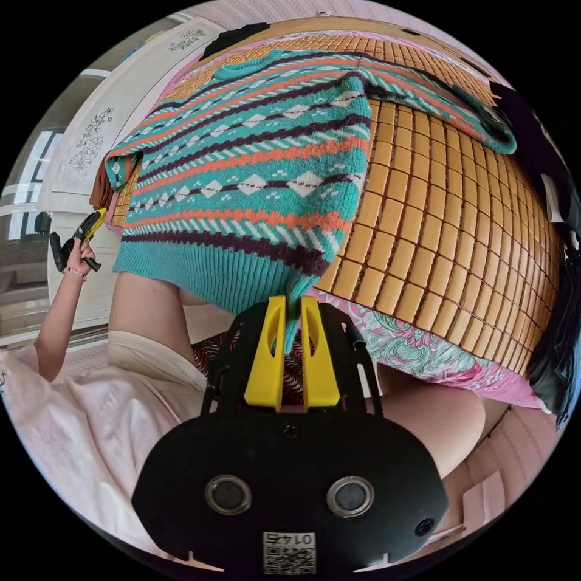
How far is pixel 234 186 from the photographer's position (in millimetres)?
175

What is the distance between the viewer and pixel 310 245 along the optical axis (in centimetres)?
14.4

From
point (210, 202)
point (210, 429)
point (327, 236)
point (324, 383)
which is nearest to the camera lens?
point (210, 429)

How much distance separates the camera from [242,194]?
171 millimetres

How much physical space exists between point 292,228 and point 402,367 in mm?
195

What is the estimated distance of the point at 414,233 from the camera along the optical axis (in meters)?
0.143

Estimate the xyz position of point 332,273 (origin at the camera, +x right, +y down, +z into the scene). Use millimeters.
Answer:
(44, -17, 173)

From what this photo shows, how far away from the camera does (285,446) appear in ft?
0.123

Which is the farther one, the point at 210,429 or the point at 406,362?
the point at 406,362

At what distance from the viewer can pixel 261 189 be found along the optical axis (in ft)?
0.539

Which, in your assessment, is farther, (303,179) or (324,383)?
(303,179)

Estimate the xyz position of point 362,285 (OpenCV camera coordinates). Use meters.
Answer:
(0.074, -0.006, 0.166)

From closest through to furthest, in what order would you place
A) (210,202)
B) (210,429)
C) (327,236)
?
(210,429) → (327,236) → (210,202)

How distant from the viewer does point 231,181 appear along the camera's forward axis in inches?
6.90

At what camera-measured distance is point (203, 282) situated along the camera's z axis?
0.660 ft

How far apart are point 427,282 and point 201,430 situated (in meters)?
0.207

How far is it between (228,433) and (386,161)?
9.98 inches

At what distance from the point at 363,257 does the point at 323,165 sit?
0.102 m

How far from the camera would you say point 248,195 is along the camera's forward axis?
16.9 cm

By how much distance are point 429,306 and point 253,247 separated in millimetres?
194

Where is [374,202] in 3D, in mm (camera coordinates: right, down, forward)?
(88, -94, 155)

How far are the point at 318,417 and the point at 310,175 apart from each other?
0.184 metres

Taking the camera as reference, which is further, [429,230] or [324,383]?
[429,230]
